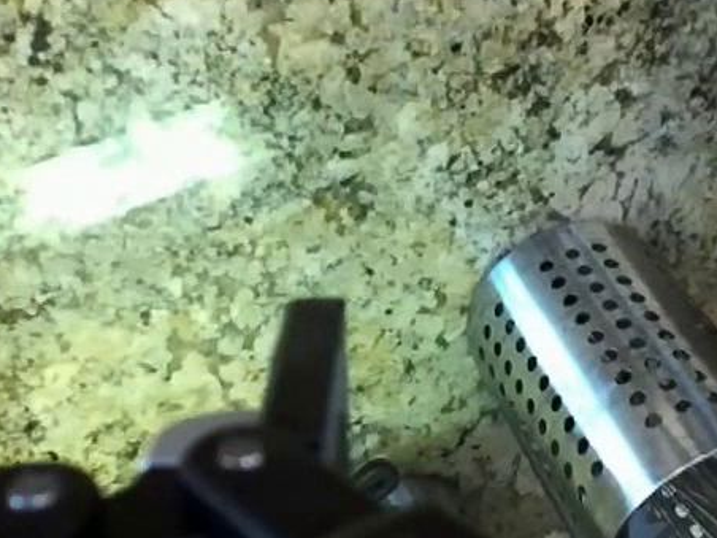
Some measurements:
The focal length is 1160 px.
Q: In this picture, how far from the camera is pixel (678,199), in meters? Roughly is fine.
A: ~0.64 meters
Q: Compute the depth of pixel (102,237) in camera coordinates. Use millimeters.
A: ~556 millimeters
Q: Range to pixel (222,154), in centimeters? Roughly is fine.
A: ~55 centimeters
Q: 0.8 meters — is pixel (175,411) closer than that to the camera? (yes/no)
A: yes
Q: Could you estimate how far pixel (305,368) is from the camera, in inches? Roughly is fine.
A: ~5 inches
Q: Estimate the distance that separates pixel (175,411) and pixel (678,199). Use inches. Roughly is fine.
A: ~12 inches
